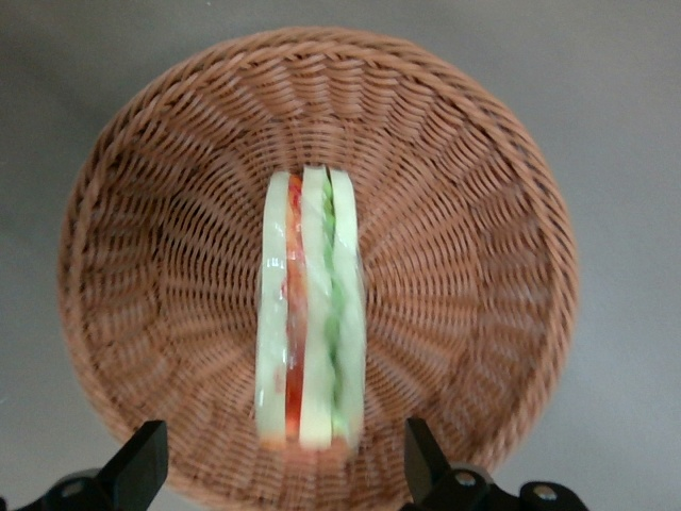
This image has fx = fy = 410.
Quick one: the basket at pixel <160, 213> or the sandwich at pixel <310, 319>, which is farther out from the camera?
basket
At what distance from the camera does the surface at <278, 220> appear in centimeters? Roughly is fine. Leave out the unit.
20
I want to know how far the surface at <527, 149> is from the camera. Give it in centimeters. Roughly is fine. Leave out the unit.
21
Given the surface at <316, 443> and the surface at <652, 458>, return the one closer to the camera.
surface at <316, 443>
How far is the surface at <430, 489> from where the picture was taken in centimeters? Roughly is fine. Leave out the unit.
11
